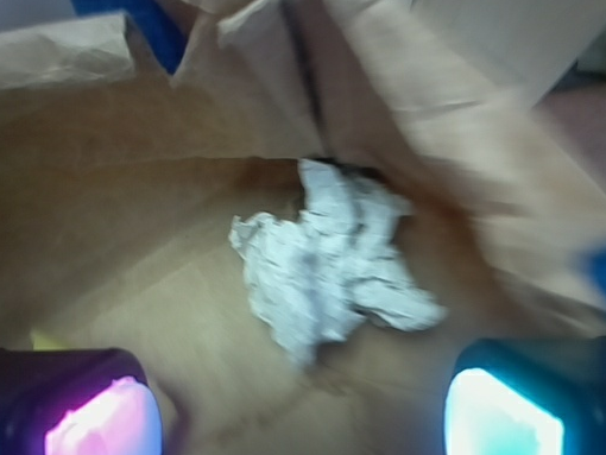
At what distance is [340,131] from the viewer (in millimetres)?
106

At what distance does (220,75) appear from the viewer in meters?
0.079

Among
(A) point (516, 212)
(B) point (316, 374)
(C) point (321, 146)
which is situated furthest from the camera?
(B) point (316, 374)

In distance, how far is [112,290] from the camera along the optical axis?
14.8 centimetres

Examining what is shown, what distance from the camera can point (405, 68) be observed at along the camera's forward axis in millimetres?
64

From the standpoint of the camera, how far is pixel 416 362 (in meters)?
0.146

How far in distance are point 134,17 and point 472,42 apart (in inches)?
5.87

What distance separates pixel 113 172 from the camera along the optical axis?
131 millimetres

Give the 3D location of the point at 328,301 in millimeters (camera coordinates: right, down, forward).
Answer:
(7, 21, 110)

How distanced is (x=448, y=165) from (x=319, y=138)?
4.7cm

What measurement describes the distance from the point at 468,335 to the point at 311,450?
72 mm

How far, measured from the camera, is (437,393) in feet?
0.468

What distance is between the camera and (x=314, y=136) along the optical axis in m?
0.104

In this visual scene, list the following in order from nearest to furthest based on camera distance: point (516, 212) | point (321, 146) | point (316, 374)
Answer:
point (516, 212) < point (321, 146) < point (316, 374)

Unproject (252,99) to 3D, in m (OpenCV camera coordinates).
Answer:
(-0.011, -0.028, 0.087)

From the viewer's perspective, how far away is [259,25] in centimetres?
6.3

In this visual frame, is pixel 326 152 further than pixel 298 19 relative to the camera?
Yes

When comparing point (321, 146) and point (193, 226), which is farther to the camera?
point (193, 226)

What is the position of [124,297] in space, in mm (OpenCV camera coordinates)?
(-69, 27, 147)

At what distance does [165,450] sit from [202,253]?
7.2 cm

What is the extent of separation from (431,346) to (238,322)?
7.5 cm

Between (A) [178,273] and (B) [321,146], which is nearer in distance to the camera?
(B) [321,146]

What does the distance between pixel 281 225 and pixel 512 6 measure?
0.417 feet
